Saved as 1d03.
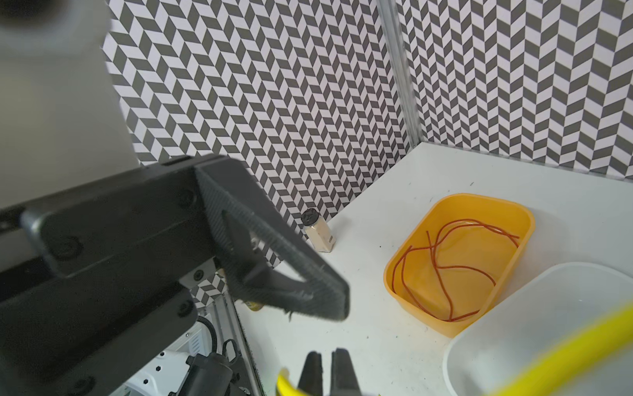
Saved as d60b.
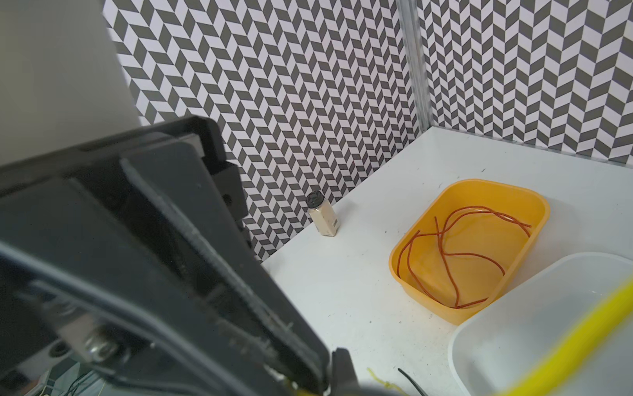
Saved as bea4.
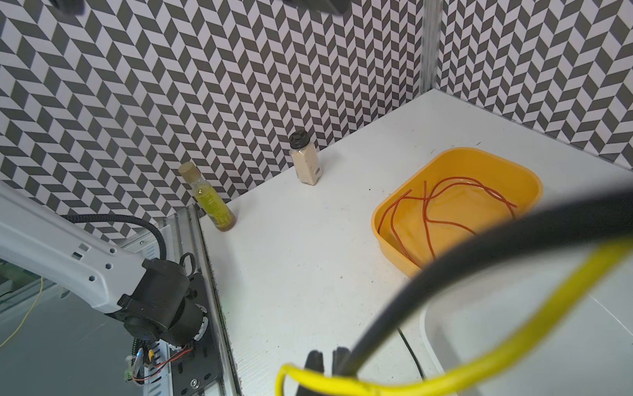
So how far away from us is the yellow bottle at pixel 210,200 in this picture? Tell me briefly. Estimated at 54.4 centimeters.
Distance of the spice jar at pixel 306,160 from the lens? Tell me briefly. 57.8 centimeters, roughly.
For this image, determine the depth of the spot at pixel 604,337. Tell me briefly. Depth: 30.4 centimeters.
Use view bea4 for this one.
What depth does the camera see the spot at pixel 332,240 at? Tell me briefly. 51.5 centimeters or so.
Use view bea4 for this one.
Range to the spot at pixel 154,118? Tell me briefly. The spot at pixel 154,118 sits about 53.8 centimeters away.
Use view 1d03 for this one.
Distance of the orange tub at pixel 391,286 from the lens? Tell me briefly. About 46.6 centimeters from the camera.
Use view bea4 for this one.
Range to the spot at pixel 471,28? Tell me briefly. That's 63.3 centimeters.
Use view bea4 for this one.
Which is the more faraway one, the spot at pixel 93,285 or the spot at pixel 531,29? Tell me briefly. The spot at pixel 531,29, I'd say.
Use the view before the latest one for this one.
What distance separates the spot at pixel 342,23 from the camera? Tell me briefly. I'd say 64.6 centimeters.
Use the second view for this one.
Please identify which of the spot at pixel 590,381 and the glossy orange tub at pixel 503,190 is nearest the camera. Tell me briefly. The spot at pixel 590,381 is nearer the lens.
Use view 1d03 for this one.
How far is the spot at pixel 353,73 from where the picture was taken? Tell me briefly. Around 71.8 centimeters.
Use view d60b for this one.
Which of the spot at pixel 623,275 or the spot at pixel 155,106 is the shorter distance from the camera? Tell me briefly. The nearer one is the spot at pixel 623,275.
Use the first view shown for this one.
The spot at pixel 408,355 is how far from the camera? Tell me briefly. I'd say 41.1 centimeters.
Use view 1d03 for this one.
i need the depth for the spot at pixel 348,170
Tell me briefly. 78.9 centimeters, roughly.
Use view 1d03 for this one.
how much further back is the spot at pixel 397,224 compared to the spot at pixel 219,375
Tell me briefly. About 26.9 centimeters further away.
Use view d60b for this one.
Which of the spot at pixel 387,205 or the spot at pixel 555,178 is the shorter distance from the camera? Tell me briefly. Pretty sure it's the spot at pixel 555,178.
